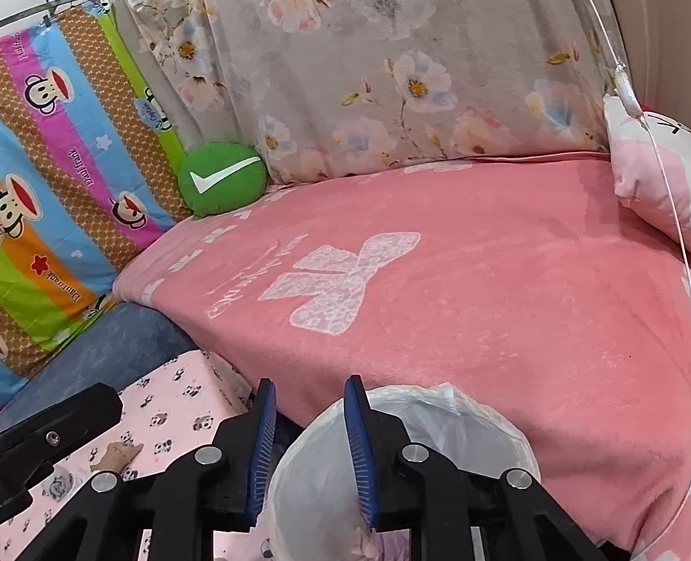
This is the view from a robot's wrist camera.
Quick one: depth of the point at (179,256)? The depth is 97.8cm.
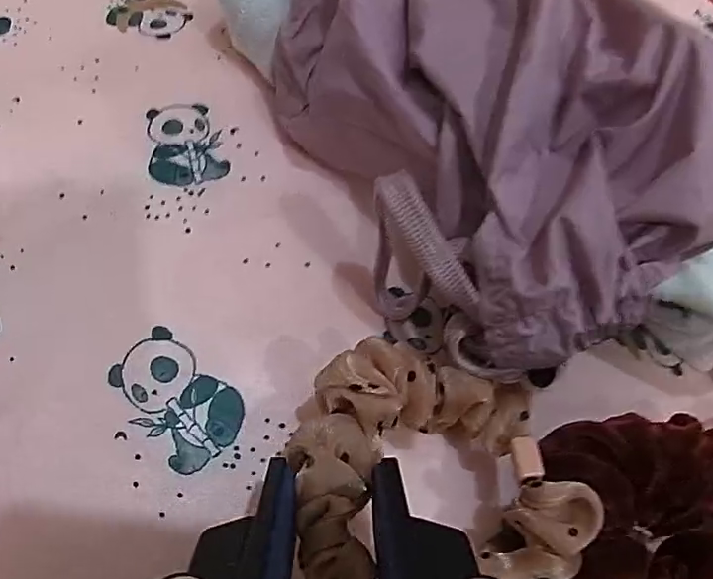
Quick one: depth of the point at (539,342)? The depth is 12.8cm.
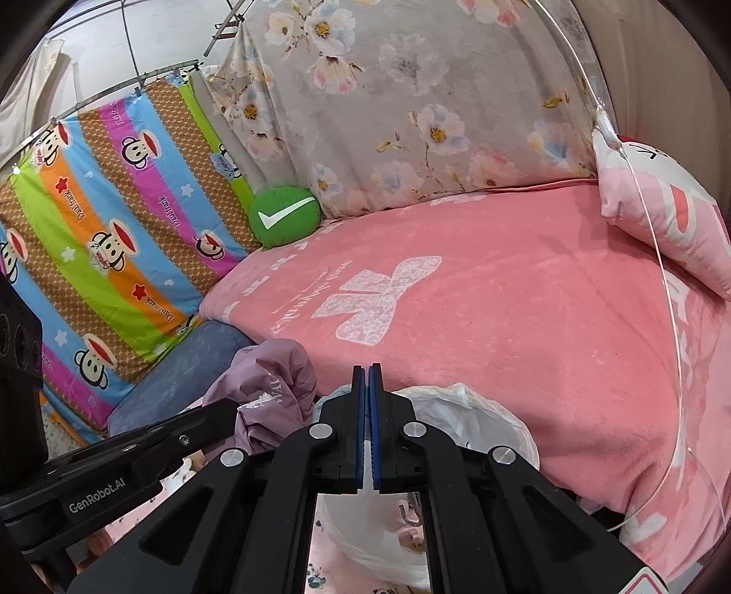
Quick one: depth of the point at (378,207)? The depth is 111.1cm.
